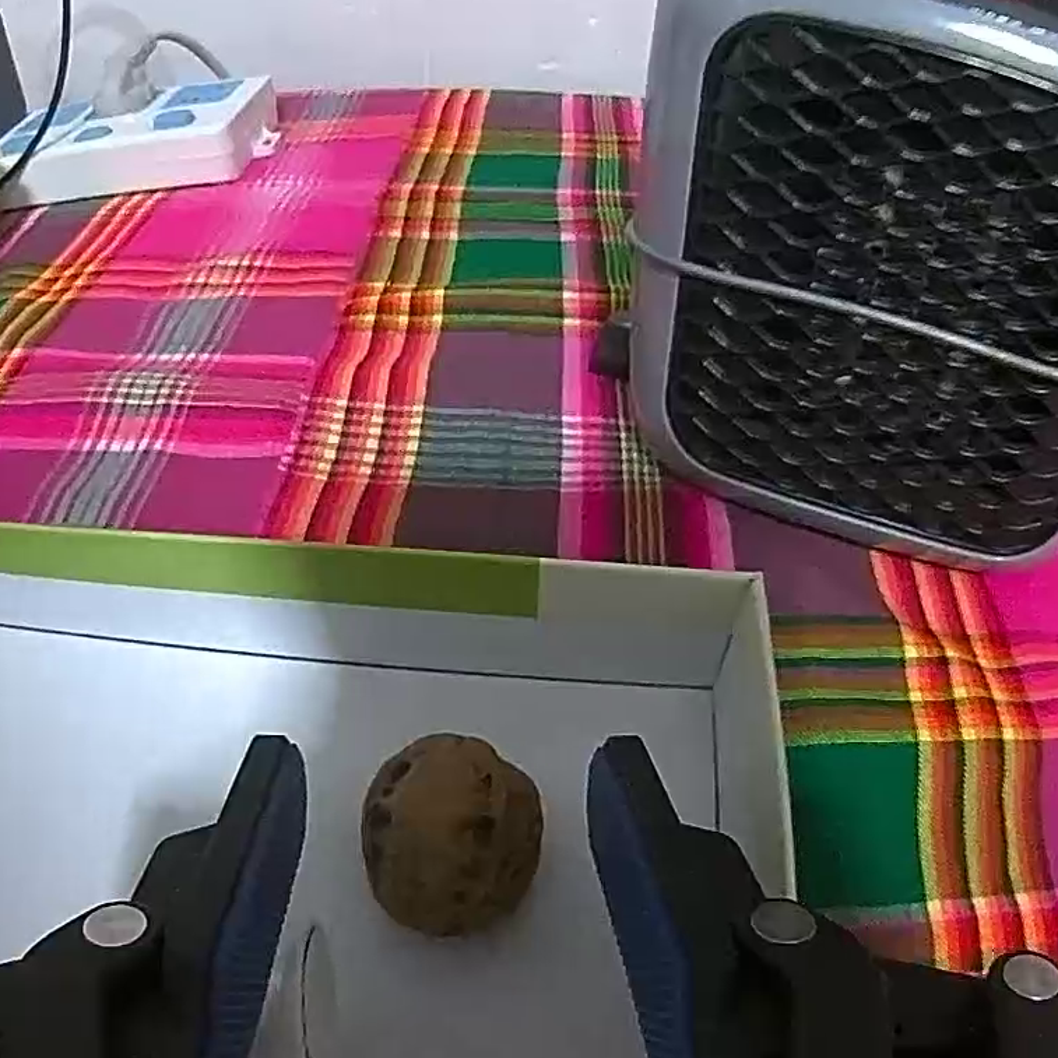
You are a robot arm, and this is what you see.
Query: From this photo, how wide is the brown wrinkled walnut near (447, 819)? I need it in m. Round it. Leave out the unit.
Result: 0.03
